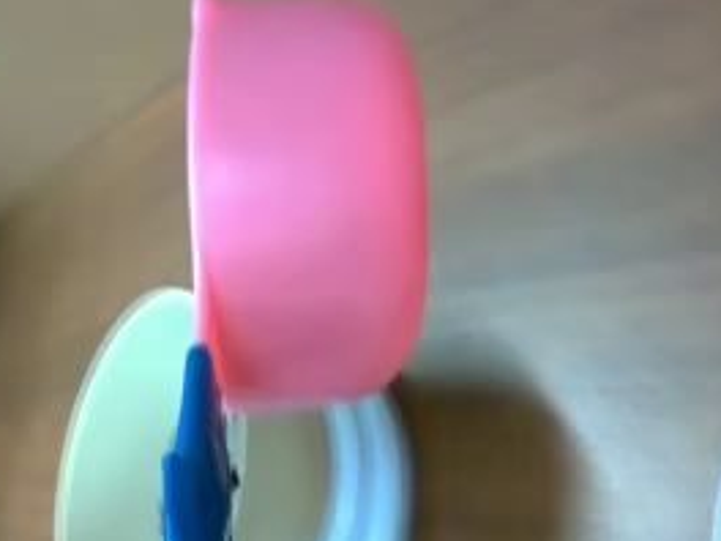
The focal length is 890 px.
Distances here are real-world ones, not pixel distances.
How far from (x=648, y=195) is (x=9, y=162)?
75.7 cm

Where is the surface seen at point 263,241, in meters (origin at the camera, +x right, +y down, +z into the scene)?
(-0.014, -0.004, 0.126)

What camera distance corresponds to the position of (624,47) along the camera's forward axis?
1.219 ft

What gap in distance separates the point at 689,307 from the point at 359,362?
0.697 ft

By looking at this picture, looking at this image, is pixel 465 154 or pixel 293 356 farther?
pixel 465 154

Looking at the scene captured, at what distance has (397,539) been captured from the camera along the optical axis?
369 millimetres

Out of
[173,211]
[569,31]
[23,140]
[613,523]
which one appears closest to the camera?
[613,523]

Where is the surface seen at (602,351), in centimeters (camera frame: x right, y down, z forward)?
(8.6, 3.0, 33.9)

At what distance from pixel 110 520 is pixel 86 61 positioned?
0.417 m

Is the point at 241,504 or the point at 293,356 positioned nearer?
the point at 293,356

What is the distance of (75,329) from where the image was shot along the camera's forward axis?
2.510ft

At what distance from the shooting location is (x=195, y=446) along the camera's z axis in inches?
3.55

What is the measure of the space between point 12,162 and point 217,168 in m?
0.877

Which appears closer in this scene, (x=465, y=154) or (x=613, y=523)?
(x=613, y=523)

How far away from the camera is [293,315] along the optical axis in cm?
12.9

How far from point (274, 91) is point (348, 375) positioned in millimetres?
44

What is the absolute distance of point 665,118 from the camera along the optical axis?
34.7 cm

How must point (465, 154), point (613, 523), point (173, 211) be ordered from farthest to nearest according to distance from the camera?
point (173, 211)
point (465, 154)
point (613, 523)

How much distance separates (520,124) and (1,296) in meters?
0.765

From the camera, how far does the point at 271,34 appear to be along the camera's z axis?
13.7 centimetres

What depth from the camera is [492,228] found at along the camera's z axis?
15.74 inches

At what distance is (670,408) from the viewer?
12.27 inches

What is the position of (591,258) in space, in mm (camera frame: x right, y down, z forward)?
(85, -4, 354)
